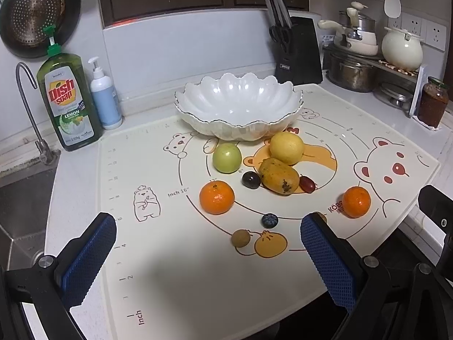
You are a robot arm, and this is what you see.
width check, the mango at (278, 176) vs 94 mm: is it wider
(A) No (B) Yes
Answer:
A
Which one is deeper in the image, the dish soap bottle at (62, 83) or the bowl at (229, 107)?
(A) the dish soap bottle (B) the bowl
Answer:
B
